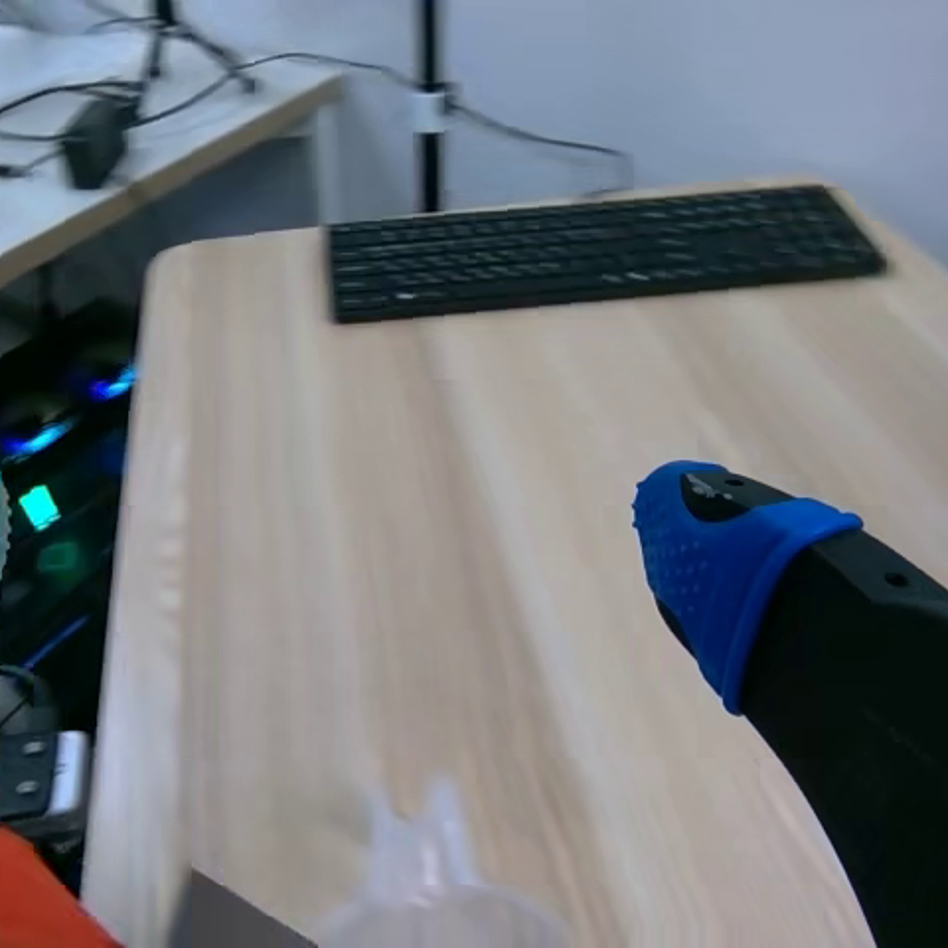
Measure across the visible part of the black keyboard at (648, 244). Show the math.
Actual size: about 40.8 cm
Edges: (329, 274), (860, 225)
Size in the image = sqrt((860 - 329)^2 + (274 - 225)^2) = 533 px
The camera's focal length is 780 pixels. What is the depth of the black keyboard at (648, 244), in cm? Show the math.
Distance from the camera = focal length * actual size / size in the image = 780 * 40.8 / 533 = 59.7 cm
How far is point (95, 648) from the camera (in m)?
1.024
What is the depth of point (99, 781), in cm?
32.9
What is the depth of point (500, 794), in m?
0.318
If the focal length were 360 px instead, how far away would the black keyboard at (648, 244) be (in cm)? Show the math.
Distance from the camera = focal length * actual size / size in the image = 360 * 40.8 / 533 = 27.6 cm
